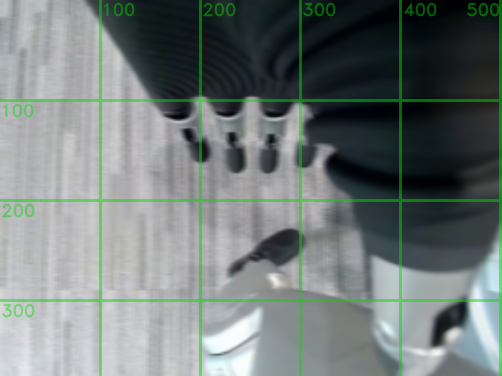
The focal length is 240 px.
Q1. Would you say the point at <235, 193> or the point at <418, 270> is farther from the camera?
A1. The point at <235, 193>.

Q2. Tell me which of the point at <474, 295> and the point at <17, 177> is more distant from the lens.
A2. The point at <17, 177>.

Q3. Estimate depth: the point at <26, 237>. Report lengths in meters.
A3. 0.540 m.

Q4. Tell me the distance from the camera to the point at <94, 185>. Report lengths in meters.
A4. 0.542 m.

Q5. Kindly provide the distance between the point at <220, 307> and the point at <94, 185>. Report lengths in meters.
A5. 0.448 m.

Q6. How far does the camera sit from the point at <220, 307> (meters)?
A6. 0.266 m.

